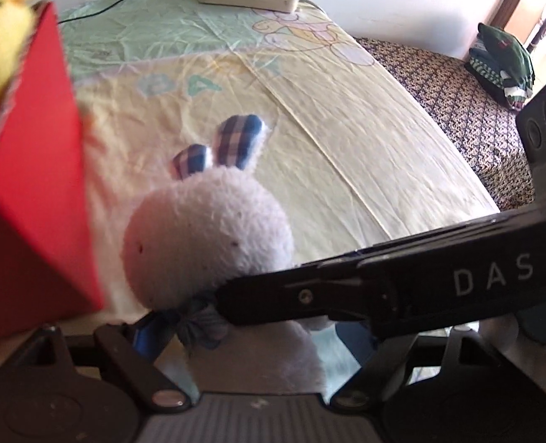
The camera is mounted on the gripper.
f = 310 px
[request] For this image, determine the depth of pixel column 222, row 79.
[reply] roughly 30.7 cm
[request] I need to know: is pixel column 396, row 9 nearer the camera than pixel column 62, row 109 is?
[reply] nope
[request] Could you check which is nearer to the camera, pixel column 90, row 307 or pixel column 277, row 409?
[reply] pixel column 277, row 409
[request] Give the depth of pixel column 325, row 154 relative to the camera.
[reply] roughly 27.3 cm
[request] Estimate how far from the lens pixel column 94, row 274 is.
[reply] roughly 17.7 cm
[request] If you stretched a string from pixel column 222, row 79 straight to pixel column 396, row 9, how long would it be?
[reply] roughly 74.6 cm
